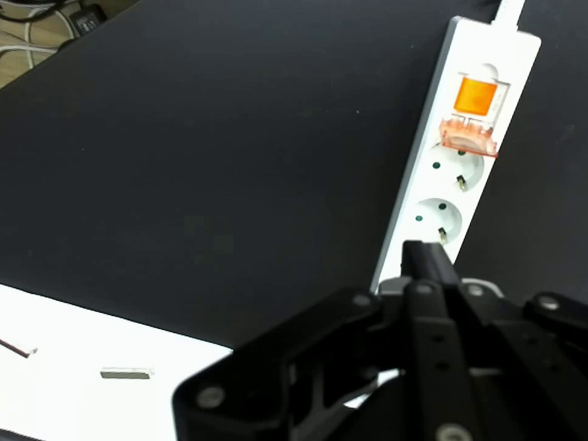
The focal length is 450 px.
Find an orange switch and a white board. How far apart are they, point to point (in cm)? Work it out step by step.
Orange switch: at (476, 95), depth ≈ 27.3 cm
White board: at (59, 391), depth ≈ 47.2 cm
Offset in the image plane ≈ 45.6 cm
Depth offset = 47.2 - 27.3 = 19.9 cm
Straight-line distance = sqrt(offset in the image plane^2 + depth offset^2) = sqrt(45.6^2 + 19.9^2) = 49.8 cm
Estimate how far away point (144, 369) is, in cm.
45.2
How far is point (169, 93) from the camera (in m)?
0.326
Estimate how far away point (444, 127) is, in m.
0.280
